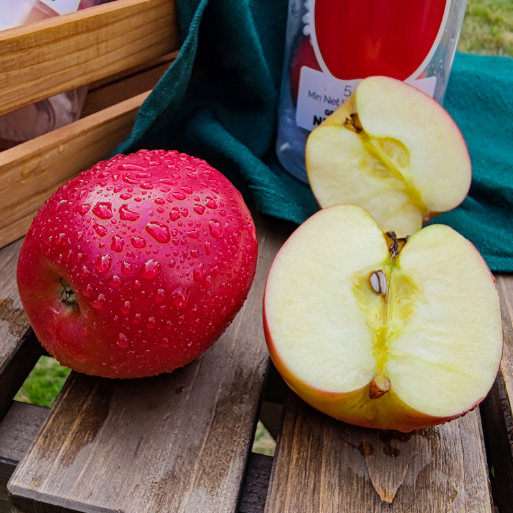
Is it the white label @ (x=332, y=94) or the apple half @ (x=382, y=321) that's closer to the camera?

apple half

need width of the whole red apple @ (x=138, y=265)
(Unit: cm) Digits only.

7.4

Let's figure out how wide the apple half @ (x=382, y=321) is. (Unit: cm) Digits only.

7.4

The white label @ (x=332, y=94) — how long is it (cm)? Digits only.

5.9

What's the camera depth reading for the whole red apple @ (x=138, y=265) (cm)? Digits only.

22.7

